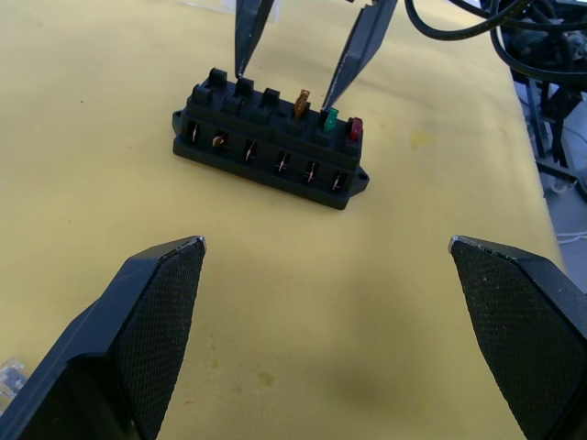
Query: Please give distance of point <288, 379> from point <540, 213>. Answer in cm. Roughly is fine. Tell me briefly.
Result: Around 20 cm, point to point.
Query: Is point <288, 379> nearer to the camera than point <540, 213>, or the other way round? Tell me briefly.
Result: Closer: point <288, 379>
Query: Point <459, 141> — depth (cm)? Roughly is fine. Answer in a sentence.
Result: It's 26 cm away.
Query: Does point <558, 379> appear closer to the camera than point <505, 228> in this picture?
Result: yes
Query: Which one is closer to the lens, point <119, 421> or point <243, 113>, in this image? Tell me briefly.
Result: Point <119, 421>.
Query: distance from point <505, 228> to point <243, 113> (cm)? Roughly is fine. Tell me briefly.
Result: approx 16 cm
